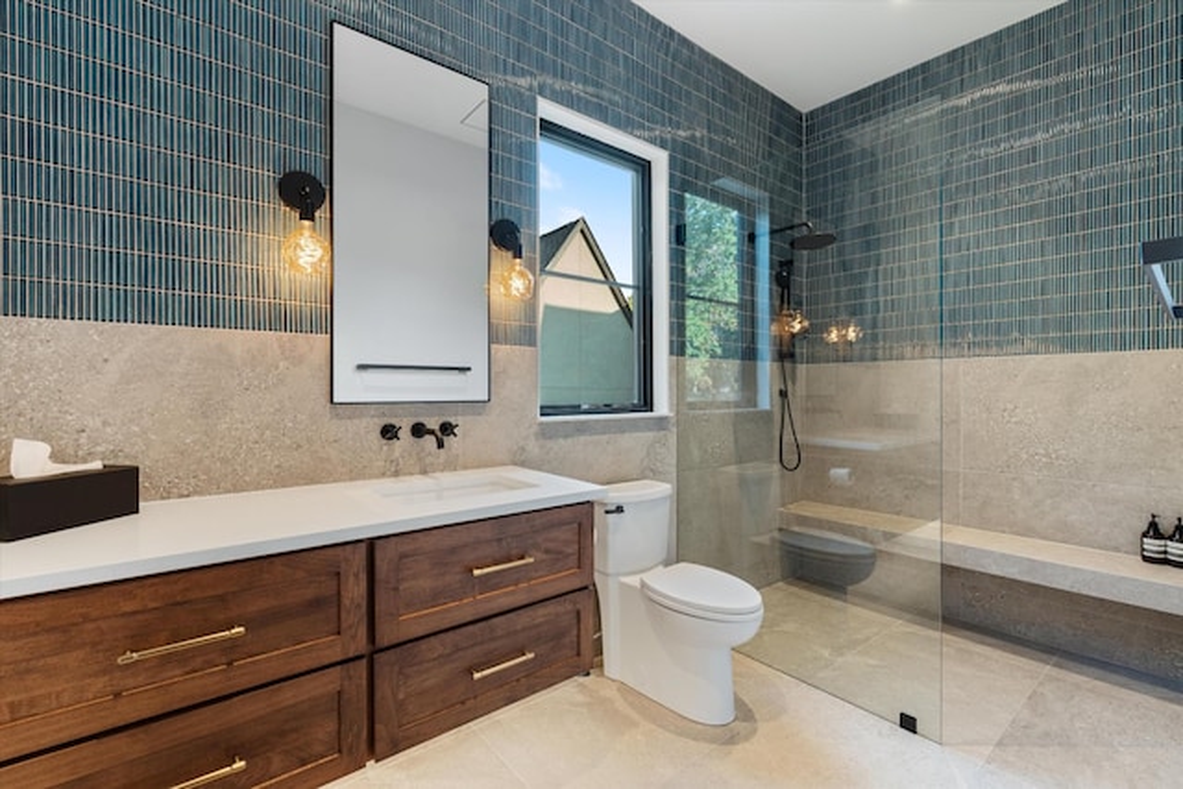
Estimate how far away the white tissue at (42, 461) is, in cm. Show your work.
Opposite edges: (8, 463), (103, 463)
Real span ≈ 22.1 cm
Apparent span = 103 - 8 = 95 px
Focal length ≈ 550 px
Depth = focal length × real span / apparent span = 550 × 22.1 / 95 = 127.9 cm
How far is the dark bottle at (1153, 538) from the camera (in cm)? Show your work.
Opposite edges: (1153, 514), (1153, 563)
Real span ≈ 20.5 cm
Apparent span = 563 - 514 = 49 px
Depth = focal length × real span / apparent span = 550 × 20.5 / 49 = 230.1 cm
